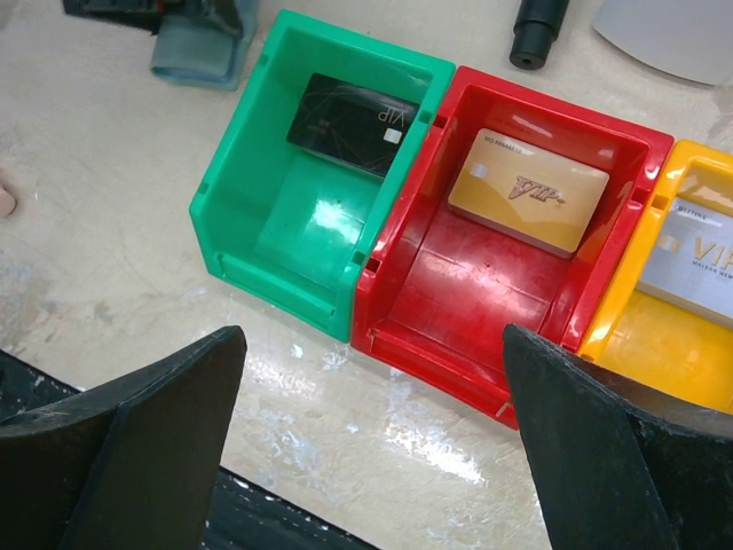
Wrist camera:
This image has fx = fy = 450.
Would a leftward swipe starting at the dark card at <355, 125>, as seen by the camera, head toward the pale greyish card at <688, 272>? no
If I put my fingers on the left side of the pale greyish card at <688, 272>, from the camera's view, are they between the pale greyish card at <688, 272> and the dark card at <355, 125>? yes
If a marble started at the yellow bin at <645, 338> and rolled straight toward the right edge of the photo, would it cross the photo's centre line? no
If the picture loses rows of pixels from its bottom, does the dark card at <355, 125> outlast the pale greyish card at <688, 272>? yes
